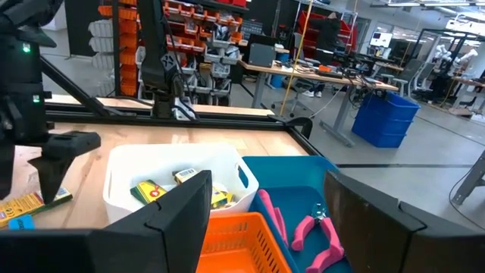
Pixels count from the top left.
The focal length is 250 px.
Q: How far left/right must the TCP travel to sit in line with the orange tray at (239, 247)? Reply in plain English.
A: 1.5 cm left to line up with the orange tray at (239, 247).
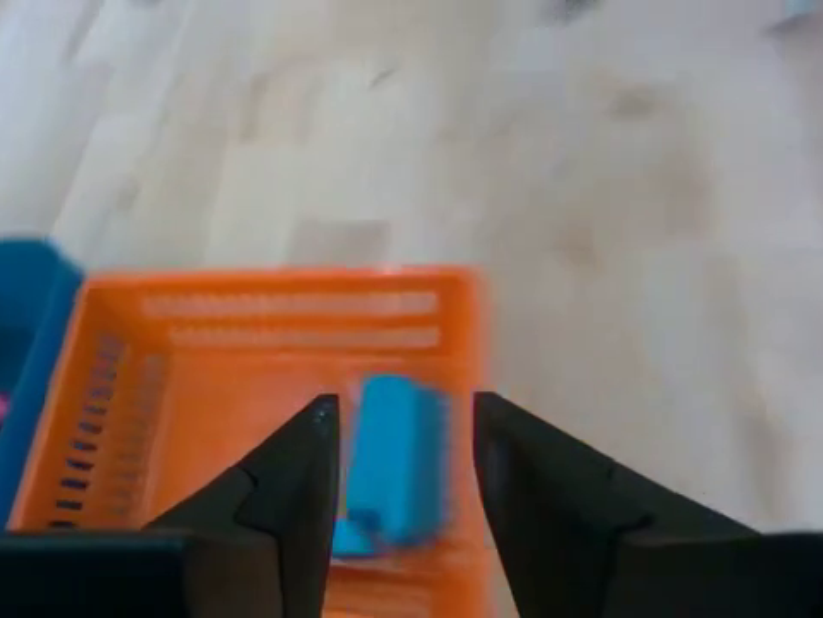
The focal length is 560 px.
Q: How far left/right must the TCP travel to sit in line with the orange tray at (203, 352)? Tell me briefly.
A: 7.7 cm left to line up with the orange tray.
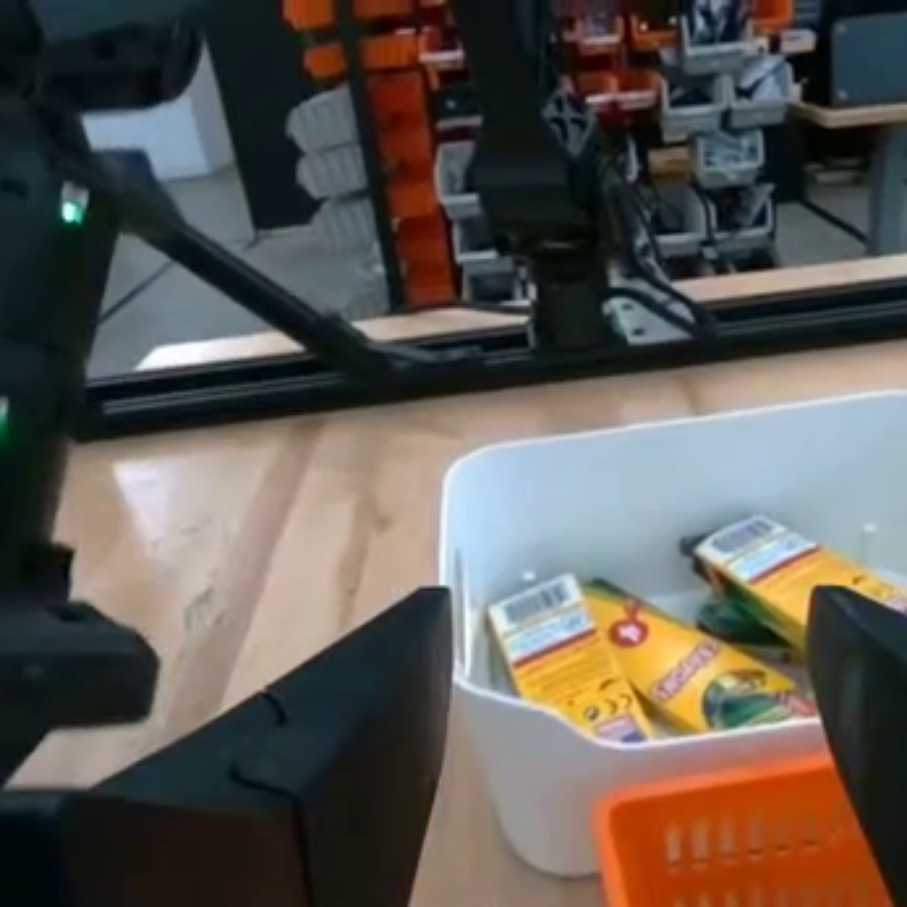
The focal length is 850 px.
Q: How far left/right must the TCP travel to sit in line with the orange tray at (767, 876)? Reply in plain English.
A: 4.6 cm right to line up with the orange tray at (767, 876).
